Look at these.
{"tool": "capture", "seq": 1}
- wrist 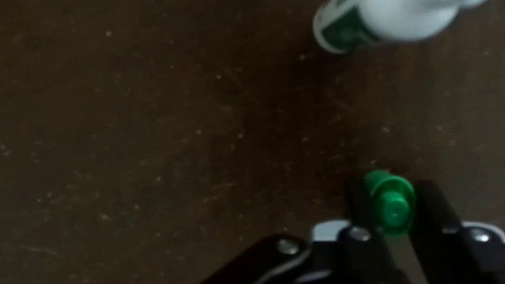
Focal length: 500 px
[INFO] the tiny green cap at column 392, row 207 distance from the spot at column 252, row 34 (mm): 75
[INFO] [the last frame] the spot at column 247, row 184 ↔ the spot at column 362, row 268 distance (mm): 83
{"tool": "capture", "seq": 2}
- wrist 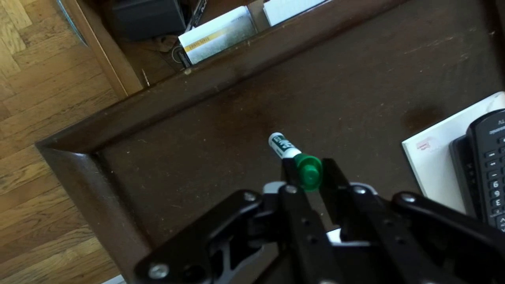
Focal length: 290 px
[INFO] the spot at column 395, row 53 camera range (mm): 308
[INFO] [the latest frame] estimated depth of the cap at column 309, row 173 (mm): 158
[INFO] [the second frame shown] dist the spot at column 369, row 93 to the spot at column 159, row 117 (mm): 226
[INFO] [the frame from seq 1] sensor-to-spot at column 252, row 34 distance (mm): 174
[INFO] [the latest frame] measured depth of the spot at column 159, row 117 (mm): 298
